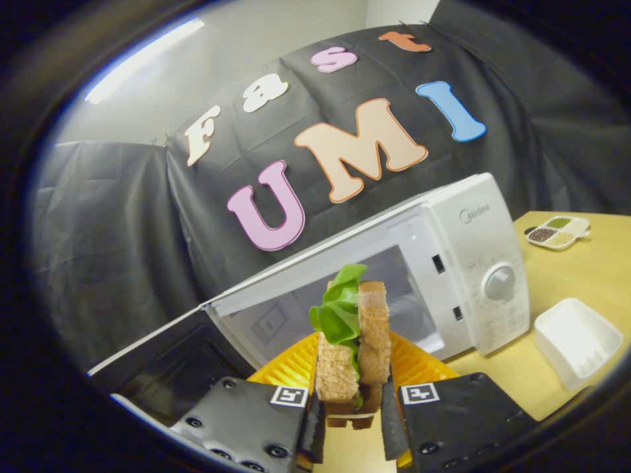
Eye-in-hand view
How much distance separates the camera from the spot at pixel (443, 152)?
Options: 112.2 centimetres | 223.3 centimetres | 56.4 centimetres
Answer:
56.4 centimetres
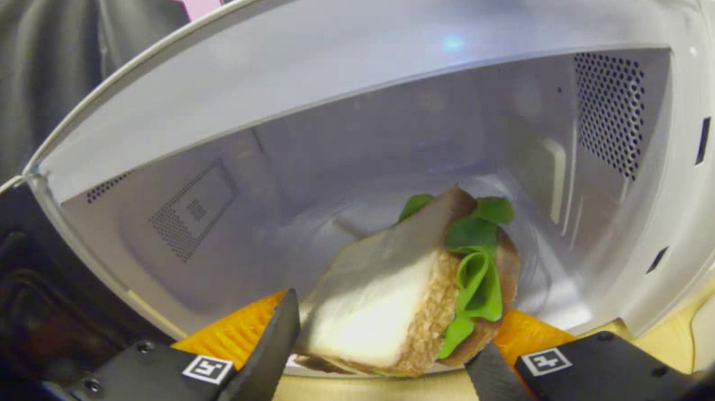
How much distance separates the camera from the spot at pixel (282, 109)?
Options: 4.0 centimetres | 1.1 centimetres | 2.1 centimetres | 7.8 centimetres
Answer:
7.8 centimetres
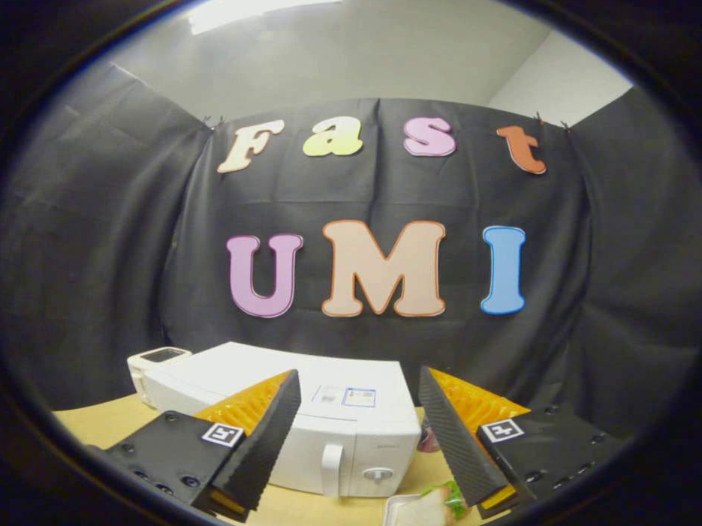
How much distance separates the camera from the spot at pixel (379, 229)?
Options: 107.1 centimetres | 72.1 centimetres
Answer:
72.1 centimetres
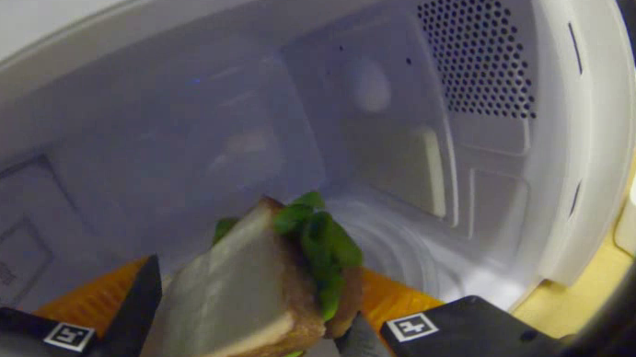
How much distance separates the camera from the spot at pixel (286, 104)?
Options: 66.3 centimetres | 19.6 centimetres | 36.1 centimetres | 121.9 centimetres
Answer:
36.1 centimetres
